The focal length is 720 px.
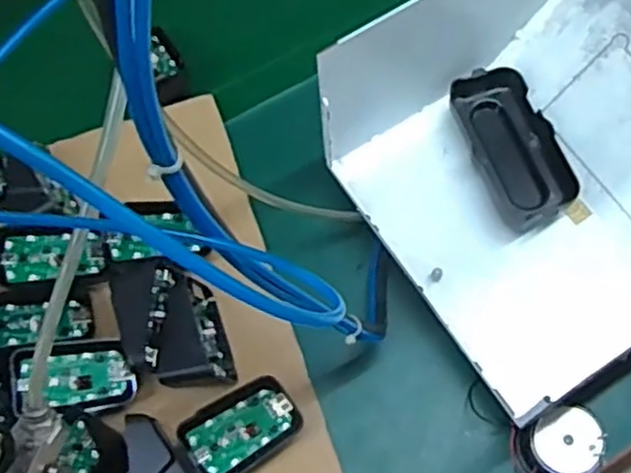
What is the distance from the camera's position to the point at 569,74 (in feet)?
1.562

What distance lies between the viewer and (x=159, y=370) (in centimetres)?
44.7

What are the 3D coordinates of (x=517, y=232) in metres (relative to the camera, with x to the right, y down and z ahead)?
(0.134, -0.002, 0.470)

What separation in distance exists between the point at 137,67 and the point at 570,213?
1.139 ft

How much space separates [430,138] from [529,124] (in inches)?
2.63

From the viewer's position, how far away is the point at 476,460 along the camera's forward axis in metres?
0.444

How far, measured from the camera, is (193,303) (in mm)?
453

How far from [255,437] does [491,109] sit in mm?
269

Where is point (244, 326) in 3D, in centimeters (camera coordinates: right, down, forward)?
(-4.7, 6.1, 48.4)

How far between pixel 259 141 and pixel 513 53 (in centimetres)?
19.5

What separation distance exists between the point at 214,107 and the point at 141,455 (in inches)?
10.45

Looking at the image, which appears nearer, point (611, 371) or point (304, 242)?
point (611, 371)

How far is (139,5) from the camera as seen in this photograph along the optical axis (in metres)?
0.194

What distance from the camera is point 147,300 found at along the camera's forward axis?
0.455m

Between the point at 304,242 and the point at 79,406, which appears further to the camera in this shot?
the point at 304,242

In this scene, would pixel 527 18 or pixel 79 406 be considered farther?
pixel 527 18

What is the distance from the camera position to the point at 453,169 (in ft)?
1.601

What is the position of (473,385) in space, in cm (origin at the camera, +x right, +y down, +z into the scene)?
(10.3, 9.7, 45.7)

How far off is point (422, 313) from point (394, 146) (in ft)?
0.386

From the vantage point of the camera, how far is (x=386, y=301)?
48.4 centimetres

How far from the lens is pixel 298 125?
554mm
